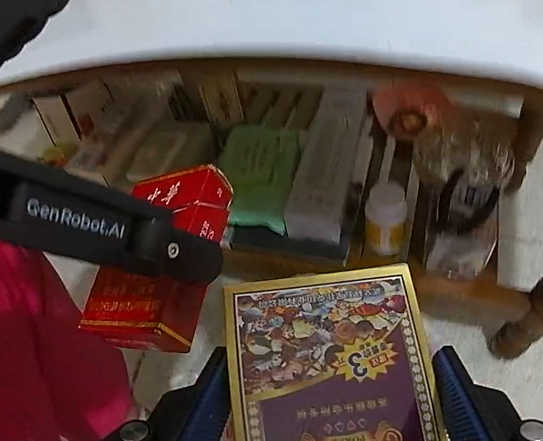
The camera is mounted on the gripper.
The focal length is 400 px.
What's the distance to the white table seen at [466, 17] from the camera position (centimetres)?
around 14.7 centimeters
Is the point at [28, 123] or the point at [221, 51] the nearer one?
the point at [221, 51]
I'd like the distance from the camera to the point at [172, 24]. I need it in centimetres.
around 19.1 centimeters
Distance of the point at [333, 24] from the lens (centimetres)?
around 15.8 centimeters
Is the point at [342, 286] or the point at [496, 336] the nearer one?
the point at [342, 286]
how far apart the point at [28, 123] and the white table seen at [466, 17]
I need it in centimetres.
around 133.1 centimeters
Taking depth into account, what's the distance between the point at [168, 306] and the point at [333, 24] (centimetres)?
around 13.5 centimeters
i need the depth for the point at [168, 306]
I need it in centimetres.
around 14.7 centimeters
